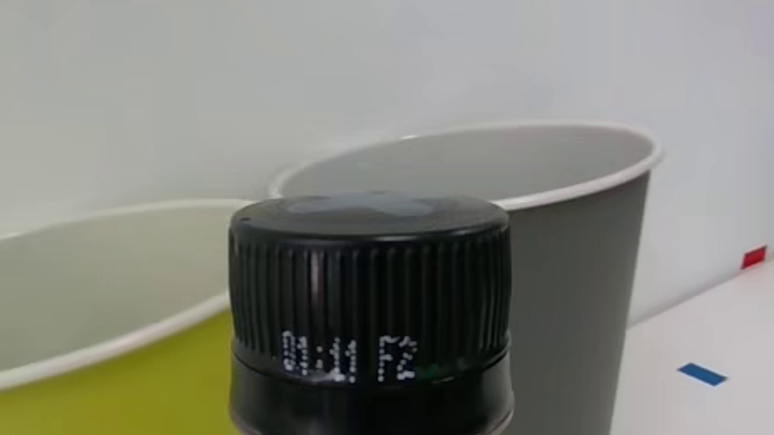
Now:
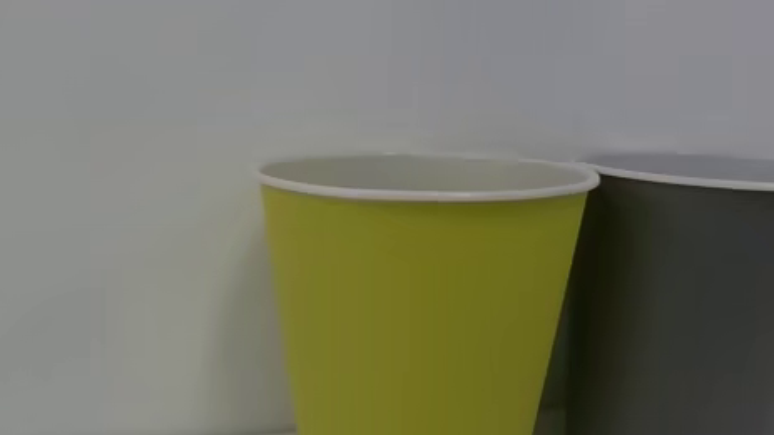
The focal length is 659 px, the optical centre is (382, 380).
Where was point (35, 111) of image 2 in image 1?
out of view
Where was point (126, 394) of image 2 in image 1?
out of view
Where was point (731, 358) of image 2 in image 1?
[523, 403]
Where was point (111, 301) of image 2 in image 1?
out of view
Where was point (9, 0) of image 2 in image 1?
out of view
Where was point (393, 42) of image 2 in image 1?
out of view
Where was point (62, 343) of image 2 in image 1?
out of view
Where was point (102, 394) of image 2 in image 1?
out of view
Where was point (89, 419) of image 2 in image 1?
out of view
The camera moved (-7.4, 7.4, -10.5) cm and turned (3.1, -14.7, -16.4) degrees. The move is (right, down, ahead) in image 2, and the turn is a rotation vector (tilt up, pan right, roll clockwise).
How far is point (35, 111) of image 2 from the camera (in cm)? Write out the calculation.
Same point in image 1: out of view, so can't triangulate
Depth ~ 43.9 cm
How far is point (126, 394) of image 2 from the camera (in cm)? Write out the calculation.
Same point in image 1: out of view, so can't triangulate
Depth ~ 53.0 cm
